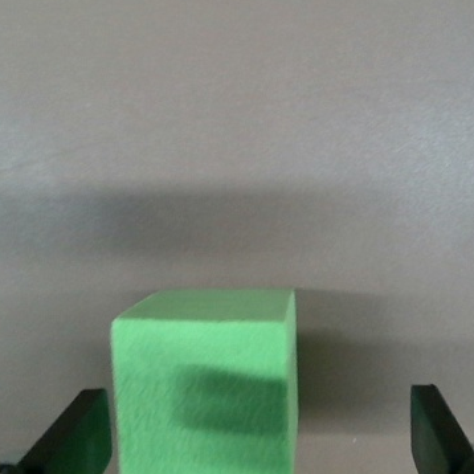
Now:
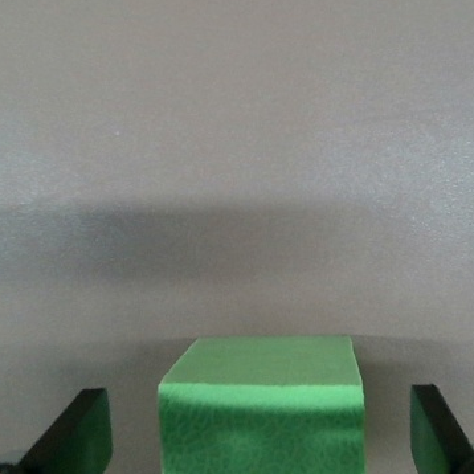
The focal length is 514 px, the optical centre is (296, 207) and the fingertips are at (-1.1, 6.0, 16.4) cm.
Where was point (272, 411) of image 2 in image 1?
[208, 344]
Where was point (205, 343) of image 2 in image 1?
[165, 293]
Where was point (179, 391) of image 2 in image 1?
[129, 326]
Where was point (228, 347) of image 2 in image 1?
[183, 296]
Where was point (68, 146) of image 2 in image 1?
[43, 116]
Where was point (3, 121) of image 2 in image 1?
out of view
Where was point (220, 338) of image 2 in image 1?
[179, 290]
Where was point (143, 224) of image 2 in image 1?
[112, 188]
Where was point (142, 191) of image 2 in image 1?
[110, 158]
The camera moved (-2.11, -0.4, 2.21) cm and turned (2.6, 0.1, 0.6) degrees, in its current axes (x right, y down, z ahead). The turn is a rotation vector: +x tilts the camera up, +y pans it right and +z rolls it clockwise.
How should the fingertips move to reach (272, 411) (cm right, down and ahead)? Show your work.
Same point in image 1: (208, 344)
Lens distortion: small
With the camera's turn undone = (208, 344) rotated by (-2.6, -0.1, -0.6) degrees = (207, 370)
Shift in x = 207 - 272 = -65 px
Pixels from centre = 207 - 296 = -89 px
Depth = (focal length * move right - pixels from centre * move ahead) / shift = (514 * (-2.11) - (-89) * 2.21) / (-65) = (-1084.54 - (-196.69)) / (-65) = -887.85 / (-65) = 13.7 cm
Right of the camera = (x - centre x) * depth / focal length = (272 - 296) * 13.7 / 514 = -0.6 cm
Down from the camera = (y - centre y) * depth / focal length = (411 - 207) * 13.7 / 514 = 5.4 cm
Offset = (right, down, depth) - fingertips = (-0.6, 5.4, 13.7) - (-1.1, 6.0, 16.4) = (0.5, -0.6, -2.7) cm
Would the fingertips close on that exact spot? maybe
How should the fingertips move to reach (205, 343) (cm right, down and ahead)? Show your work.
Same point in image 1: (165, 293)
Lens distortion: small
With the camera's turn undone = (165, 293) rotated by (-2.6, -0.1, -0.6) degrees = (164, 319)
Shift in x = 164 - 205 = -41 px
Pixels from centre = 164 - 296 = -132 px
Depth = (focal length * move right - pixels from centre * move ahead) / shift = (514 * (-2.11) - (-132) * 2.21) / (-41) = (-1084.54 - (-291.72)) / (-41) = -792.82 / (-41) = 19.3 cm
Right of the camera = (x - centre x) * depth / focal length = (205 - 296) * 19.3 / 514 = -3.4 cm
Down from the camera = (y - centre y) * depth / focal length = (343 - 207) * 19.3 / 514 = 5.1 cm
Offset = (right, down, depth) - fingertips = (-3.4, 5.1, 19.3) - (-1.1, 6.0, 16.4) = (-2.3, -0.9, 2.9) cm
Would the fingertips close on that exact spot? no
